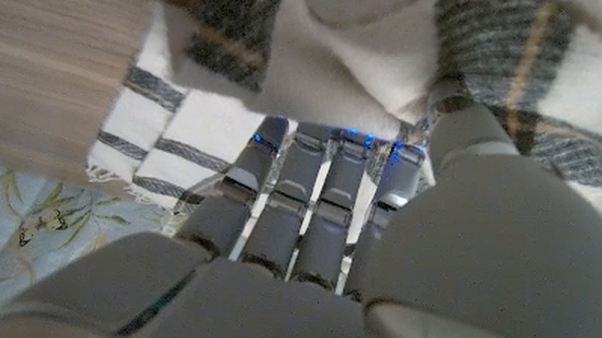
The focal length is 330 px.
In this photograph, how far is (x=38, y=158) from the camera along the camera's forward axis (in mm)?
365

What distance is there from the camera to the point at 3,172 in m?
0.478

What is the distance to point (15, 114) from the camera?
27.0 cm

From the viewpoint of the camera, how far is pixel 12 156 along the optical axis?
0.388 meters

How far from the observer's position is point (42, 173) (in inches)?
16.74

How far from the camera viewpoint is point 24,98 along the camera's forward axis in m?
0.239
